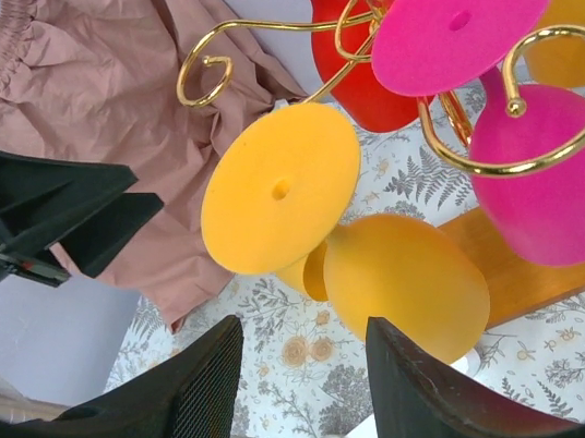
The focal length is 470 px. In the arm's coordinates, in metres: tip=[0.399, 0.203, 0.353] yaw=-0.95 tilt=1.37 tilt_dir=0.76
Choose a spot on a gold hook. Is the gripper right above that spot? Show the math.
Gold hook: pixel (515, 169)
Spot straight below the gripper: (546, 430)
Gap right in the picture ≈ 0.068 m (measured in the arm's xy plane; from this camera angle, the point appears left of the landing spot)
Gap up in the picture ≈ 0.038 m
Picture right, in the arm's axes = (cos(yaw), sin(yaw)) = (cos(-0.95), sin(-0.95)) = (0.582, -0.813)
Picture up, in the arm's axes = (-sin(yaw), cos(yaw)) = (0.813, 0.582)
Move = gap right * picture right + gap up * picture up = 0.068 * (0.582, -0.813) + 0.038 * (0.813, 0.582) = (0.070, -0.033) m
New position = tip + move = (0.399, 0.203) + (0.070, -0.033) = (0.469, 0.170) m
Length of the move = sqrt(0.070^2 + (-0.033)^2) = 0.077 m
Lined up (within 0.02 m)? 0.077 >= 0.02, so no
